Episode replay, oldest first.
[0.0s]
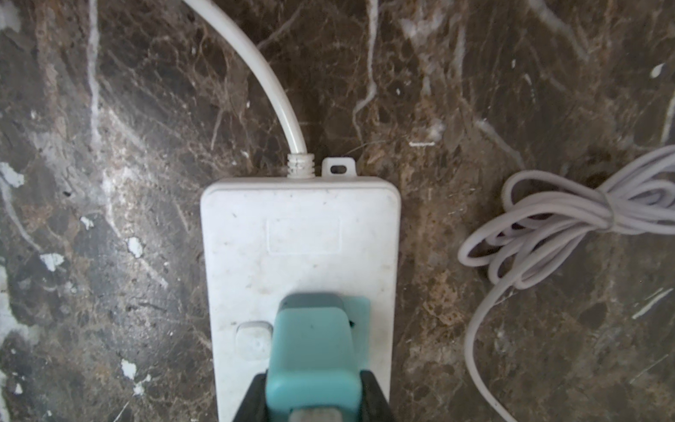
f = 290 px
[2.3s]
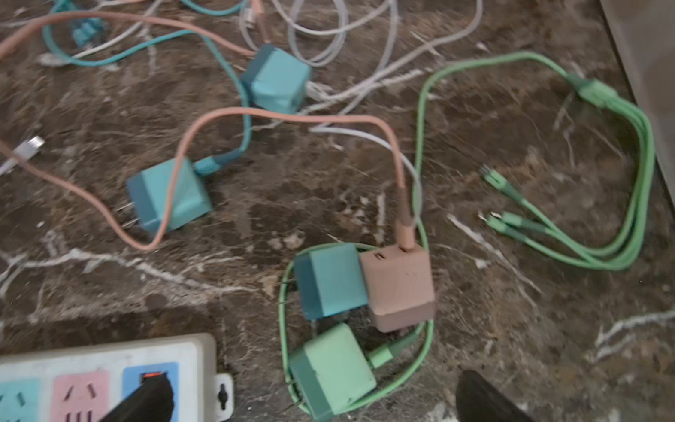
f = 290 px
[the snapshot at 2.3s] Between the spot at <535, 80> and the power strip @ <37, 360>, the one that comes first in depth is the power strip @ <37, 360>.
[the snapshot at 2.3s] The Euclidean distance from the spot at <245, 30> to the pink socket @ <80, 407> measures 296 mm.
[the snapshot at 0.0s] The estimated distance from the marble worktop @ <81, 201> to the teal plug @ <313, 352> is 126 mm.
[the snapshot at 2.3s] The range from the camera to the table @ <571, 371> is 213 mm.
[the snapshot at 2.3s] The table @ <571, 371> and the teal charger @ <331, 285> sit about 180 mm from each other.
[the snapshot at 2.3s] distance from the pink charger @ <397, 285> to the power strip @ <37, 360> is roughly 227 mm
